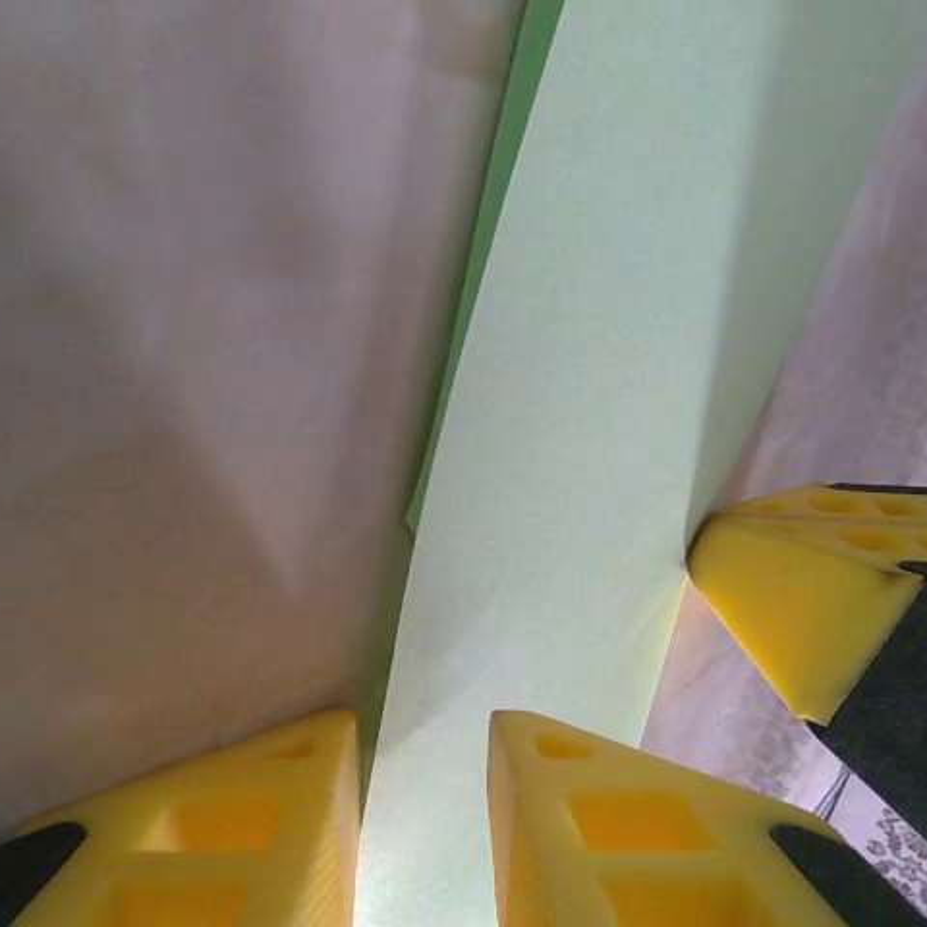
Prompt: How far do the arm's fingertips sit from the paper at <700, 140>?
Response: 87 mm

